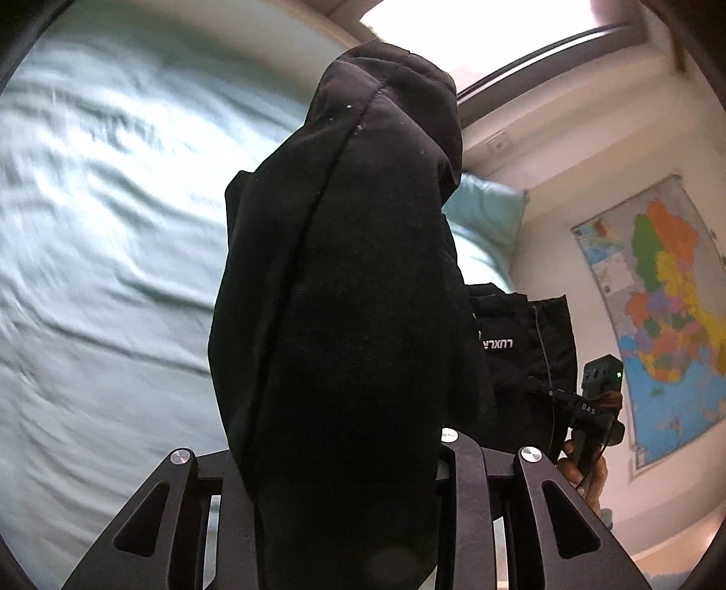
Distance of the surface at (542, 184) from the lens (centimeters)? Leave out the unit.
70.9
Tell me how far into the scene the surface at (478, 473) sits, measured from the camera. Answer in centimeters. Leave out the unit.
6.3
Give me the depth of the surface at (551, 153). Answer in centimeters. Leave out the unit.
65.3
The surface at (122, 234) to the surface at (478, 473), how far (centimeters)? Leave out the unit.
33.6
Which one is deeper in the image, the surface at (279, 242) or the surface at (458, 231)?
surface at (458, 231)
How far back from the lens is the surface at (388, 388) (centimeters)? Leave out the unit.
6.1
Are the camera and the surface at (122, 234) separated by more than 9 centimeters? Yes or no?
Yes.
